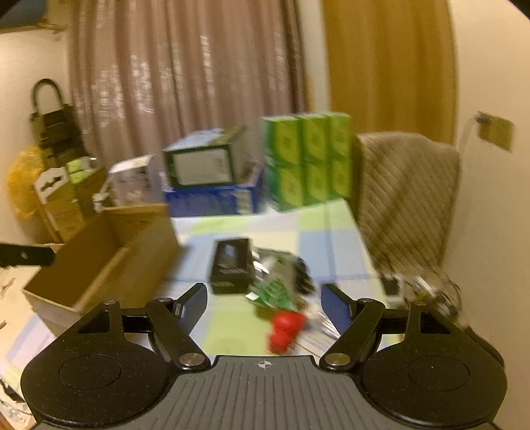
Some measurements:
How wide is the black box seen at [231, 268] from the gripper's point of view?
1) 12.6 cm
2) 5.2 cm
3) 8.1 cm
3
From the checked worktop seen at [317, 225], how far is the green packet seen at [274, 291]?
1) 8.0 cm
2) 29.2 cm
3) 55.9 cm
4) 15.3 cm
2
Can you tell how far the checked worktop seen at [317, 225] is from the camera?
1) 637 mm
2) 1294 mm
1
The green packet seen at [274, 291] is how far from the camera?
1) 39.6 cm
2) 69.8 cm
1
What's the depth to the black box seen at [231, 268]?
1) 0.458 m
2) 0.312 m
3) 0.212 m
1
